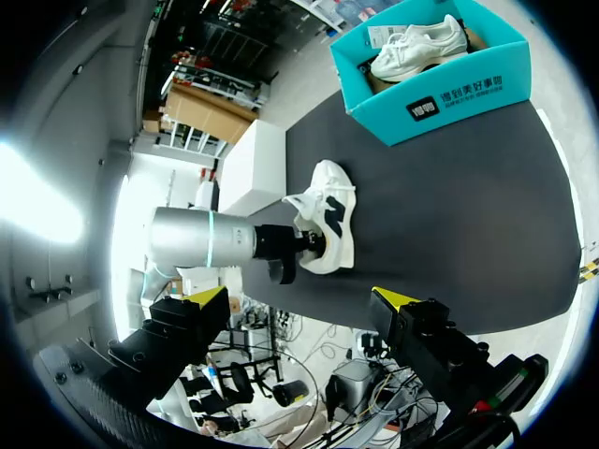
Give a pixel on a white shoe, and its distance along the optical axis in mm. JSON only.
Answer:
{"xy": [328, 219], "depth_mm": 433}

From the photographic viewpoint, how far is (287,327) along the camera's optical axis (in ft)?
5.819

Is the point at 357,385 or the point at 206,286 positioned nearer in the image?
the point at 357,385

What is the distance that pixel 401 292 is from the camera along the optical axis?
13.53 inches

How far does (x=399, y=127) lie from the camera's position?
0.330m

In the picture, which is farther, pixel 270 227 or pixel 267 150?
pixel 267 150

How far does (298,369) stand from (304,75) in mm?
3600

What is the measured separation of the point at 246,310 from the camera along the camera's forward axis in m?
2.256

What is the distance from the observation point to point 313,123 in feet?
2.103

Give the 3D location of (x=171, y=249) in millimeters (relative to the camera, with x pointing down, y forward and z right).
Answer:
(44, 255, -198)

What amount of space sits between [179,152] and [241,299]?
13.307 feet

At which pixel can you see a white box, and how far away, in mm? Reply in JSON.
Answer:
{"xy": [253, 168], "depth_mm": 635}

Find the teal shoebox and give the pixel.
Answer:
(468,83)

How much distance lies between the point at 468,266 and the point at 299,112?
7.943 ft

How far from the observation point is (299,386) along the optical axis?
1.440 meters

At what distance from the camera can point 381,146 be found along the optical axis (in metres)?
0.423

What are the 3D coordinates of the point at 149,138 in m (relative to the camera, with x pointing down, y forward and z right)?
(-2.127, 3.701, -3.939)

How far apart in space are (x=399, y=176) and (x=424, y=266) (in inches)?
7.67

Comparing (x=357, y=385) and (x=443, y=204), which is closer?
(x=443, y=204)

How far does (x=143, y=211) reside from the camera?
11.740 feet
